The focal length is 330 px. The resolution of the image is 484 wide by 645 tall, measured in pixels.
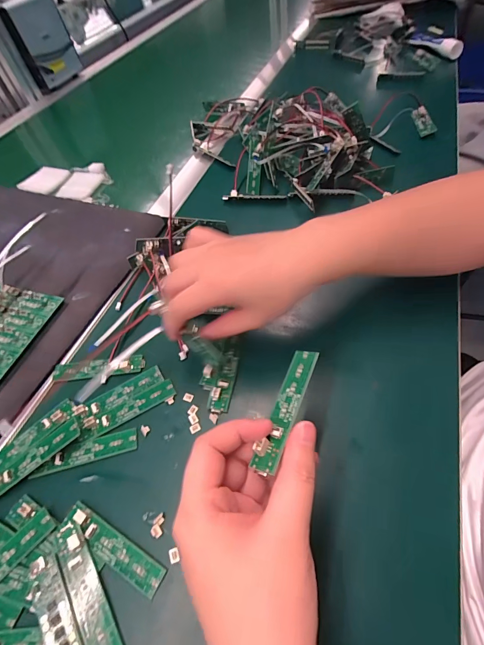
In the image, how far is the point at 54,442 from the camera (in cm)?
27.1

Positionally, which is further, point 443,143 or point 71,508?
point 443,143

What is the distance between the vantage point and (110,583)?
230mm

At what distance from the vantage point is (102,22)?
1.399 m

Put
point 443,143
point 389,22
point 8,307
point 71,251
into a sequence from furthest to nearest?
1. point 389,22
2. point 443,143
3. point 71,251
4. point 8,307

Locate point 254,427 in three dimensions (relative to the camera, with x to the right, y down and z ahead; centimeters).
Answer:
(0.8, 6.0, 19.4)

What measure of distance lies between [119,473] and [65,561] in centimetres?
5.8

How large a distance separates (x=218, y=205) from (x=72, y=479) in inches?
13.57

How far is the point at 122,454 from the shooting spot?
10.87 inches

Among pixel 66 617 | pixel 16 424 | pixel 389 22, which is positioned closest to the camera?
pixel 66 617

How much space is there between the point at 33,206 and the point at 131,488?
0.417 meters

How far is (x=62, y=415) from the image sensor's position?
294 millimetres

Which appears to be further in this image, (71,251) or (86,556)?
(71,251)

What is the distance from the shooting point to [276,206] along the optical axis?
42.8 centimetres

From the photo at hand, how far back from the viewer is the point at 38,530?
9.75 inches

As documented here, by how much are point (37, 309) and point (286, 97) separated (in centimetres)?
44.2

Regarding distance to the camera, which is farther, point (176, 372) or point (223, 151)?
point (223, 151)

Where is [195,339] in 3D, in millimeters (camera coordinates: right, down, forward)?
(-36, 13, 270)

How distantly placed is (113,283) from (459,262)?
1.152ft

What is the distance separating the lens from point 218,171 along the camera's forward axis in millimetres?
487

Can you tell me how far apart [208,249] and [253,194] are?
0.212 meters

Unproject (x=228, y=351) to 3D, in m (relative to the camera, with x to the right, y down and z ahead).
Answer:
(-0.012, 0.026, 0.312)

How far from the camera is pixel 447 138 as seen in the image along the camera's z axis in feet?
1.532
